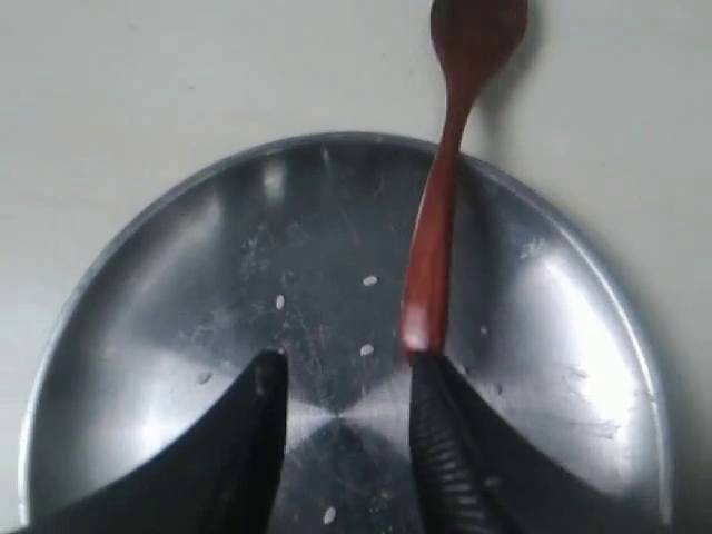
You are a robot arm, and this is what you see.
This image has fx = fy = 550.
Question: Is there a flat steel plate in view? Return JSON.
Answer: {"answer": true}

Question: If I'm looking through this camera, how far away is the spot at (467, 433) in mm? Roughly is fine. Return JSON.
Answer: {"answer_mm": 84}

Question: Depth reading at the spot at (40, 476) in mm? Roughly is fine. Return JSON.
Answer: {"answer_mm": 170}

